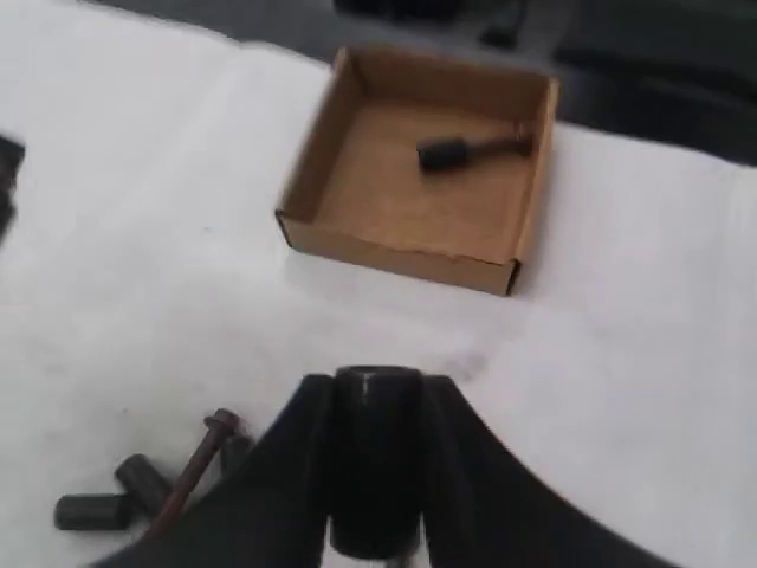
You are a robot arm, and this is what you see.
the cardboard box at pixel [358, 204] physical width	155 mm
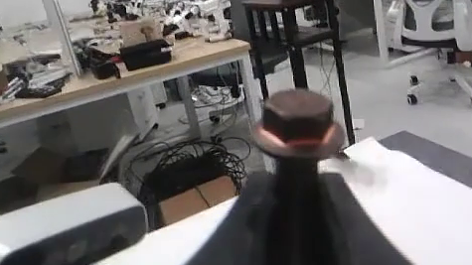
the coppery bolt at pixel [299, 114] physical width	14 mm
